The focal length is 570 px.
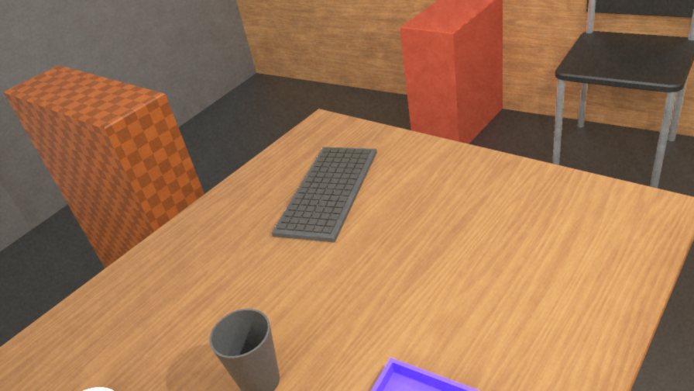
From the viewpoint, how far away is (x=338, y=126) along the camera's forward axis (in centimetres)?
141.7

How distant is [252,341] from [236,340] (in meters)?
0.03

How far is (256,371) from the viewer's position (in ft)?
2.58

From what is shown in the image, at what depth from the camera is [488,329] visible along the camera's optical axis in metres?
0.86

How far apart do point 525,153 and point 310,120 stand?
4.728 ft

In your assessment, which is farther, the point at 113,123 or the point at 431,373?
the point at 113,123

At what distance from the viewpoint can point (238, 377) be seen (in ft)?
2.59

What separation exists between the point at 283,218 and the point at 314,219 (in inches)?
2.51

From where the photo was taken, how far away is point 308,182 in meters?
1.22

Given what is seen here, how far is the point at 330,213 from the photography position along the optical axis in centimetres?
111.8

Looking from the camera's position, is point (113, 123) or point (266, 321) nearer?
point (266, 321)

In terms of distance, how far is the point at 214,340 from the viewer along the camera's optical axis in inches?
31.19

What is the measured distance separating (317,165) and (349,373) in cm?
53.8

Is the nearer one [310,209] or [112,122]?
[310,209]

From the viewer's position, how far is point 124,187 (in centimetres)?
160.3

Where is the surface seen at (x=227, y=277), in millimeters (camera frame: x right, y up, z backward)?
(-219, -149, -1046)

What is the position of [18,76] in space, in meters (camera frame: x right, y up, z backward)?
(-1.460, 0.528, -2.544)
